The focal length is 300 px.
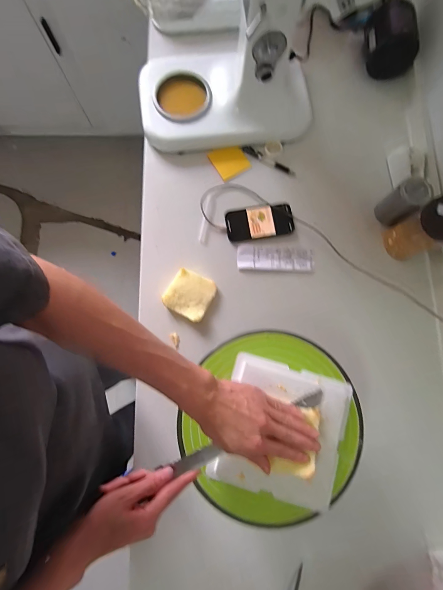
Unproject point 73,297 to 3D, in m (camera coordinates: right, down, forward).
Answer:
(-0.143, 0.002, 0.295)

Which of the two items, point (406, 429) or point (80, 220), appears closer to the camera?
point (406, 429)

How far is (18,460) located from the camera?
25.8 centimetres

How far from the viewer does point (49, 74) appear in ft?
3.892

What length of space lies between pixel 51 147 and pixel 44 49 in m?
0.730

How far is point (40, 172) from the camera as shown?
167.2 cm

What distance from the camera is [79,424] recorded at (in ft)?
1.400

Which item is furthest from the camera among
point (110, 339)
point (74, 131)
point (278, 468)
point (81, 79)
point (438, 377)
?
point (74, 131)

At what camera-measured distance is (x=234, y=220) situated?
0.672m

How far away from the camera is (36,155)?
1680 mm

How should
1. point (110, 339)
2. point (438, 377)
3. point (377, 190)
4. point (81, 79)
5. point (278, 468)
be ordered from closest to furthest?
point (110, 339)
point (278, 468)
point (438, 377)
point (377, 190)
point (81, 79)

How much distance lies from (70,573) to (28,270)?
35.4 cm

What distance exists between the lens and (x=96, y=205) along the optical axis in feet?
5.722

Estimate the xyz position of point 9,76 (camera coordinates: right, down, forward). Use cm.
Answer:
(-83.7, -86.3, 118.2)

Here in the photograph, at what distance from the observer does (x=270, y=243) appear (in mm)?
662

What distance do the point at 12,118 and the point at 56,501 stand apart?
1646 millimetres

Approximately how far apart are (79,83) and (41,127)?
0.388 metres

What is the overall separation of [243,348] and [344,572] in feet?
1.794

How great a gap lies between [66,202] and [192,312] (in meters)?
1.452

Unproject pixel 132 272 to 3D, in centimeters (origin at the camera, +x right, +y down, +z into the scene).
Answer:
(-42.8, -11.2, 145.8)

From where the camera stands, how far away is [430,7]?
700mm

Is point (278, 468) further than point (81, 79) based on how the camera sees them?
No
